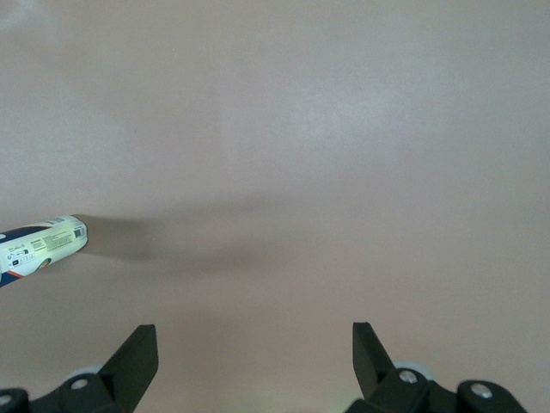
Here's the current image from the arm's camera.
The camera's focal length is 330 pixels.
**What depth would a depth sensor at the camera report for the can near (x=45, y=246)? (in centimeters) Digits only.**
51.8

**Are the camera and the spot at pixel (x=462, y=120) separated by more than 34 centimetres? Write 1 for yes and 0 for no.**
1

**Which is nearer to the camera, would you say: the spot at pixel (x=356, y=370) or the spot at pixel (x=278, y=294)?**
spot at pixel (x=356, y=370)

**Depth estimate for the spot at pixel (x=192, y=249), please. (in centimeters) Digits only.**
63.7

**depth check: the spot at pixel (x=175, y=359) vs the spot at pixel (x=320, y=55), which is farther**
spot at pixel (x=175, y=359)

**Checking: how far is the spot at pixel (x=320, y=224) from my camera right now? (in centimeters) Digits only.**
62.1

**Please determine how far apart the spot at pixel (x=462, y=120) and the can near (x=45, y=246) are. (in centimeters) Digits only.**
72.6

